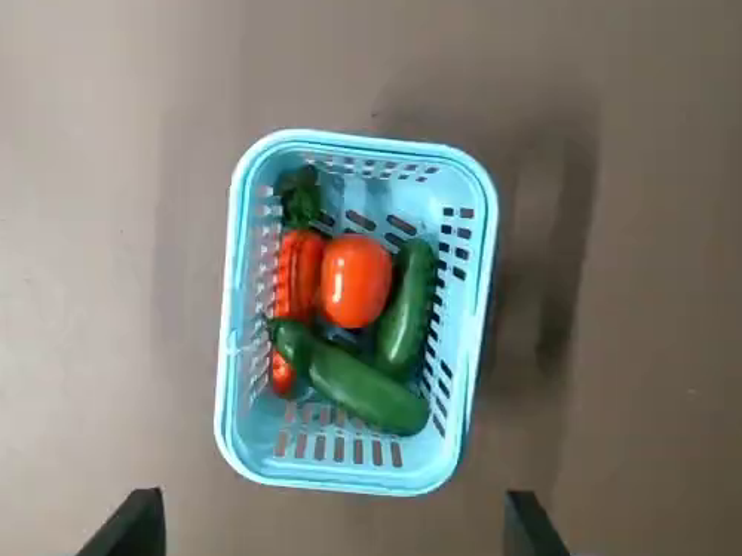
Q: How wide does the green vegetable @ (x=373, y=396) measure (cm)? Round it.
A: approximately 4cm
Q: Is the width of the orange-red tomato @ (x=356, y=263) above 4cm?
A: yes
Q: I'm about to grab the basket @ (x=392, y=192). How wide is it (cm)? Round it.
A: approximately 20cm
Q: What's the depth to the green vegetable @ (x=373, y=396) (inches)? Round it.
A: approximately 21in
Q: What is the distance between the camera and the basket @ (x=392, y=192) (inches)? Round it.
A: approximately 22in
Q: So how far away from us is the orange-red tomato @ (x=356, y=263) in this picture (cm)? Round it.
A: approximately 51cm
